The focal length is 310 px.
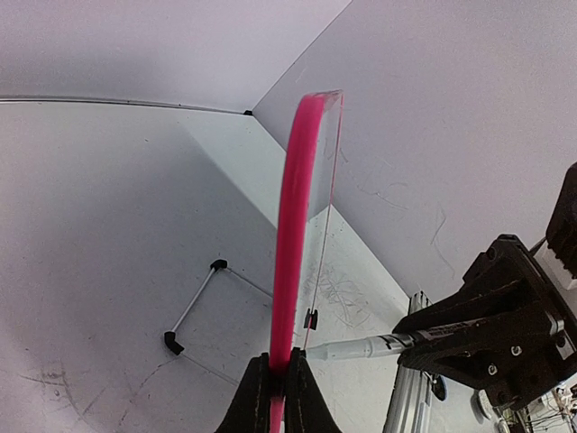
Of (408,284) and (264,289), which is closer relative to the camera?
(264,289)

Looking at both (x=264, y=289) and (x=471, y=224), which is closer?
(x=264, y=289)

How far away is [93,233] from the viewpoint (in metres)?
0.30

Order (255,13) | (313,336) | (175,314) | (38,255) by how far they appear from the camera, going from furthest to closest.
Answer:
(255,13) > (313,336) > (175,314) > (38,255)

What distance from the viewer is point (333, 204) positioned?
0.87 m

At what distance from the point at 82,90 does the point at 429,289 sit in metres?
0.95

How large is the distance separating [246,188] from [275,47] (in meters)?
0.41

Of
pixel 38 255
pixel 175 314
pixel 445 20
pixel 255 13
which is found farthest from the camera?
pixel 445 20

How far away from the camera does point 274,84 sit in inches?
34.95

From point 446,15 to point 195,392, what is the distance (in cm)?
96.0

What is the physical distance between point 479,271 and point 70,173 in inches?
16.97

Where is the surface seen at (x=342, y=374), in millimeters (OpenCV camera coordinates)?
(92, 246, 412)

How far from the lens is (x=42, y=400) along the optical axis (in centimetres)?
15.8

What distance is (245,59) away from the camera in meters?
0.69

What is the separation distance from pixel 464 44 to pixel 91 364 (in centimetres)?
96.4

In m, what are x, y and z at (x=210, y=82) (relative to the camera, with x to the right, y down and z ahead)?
(-0.170, -0.309, 0.684)

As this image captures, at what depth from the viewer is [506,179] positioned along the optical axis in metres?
0.65

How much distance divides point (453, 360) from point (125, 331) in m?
0.28

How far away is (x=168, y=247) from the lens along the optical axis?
0.37m

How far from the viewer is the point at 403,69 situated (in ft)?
2.37

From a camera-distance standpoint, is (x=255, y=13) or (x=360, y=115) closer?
(x=255, y=13)

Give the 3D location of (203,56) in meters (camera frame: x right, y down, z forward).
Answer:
(-0.167, -0.332, 0.590)

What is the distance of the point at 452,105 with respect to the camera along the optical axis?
2.242 feet
